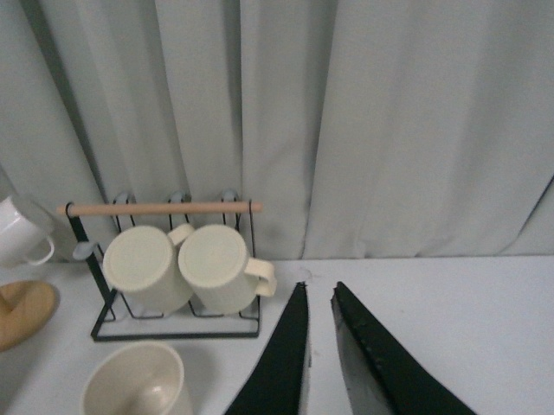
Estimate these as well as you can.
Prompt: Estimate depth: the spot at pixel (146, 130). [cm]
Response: The distance from the camera to the spot at pixel (146, 130) is 40.6 centimetres.

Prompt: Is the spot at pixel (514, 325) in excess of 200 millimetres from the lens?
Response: yep

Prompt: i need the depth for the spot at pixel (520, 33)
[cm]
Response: The range from the camera to the spot at pixel (520, 33) is 35.6 centimetres.

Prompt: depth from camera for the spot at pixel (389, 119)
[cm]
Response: The camera sees the spot at pixel (389, 119) at a depth of 40.8 centimetres.

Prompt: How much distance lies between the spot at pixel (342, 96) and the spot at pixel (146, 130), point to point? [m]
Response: In the real scene, the spot at pixel (342, 96) and the spot at pixel (146, 130) are separated by 0.231 metres, point to point.

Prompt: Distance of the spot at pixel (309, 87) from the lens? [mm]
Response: The camera sees the spot at pixel (309, 87) at a depth of 391 millimetres.

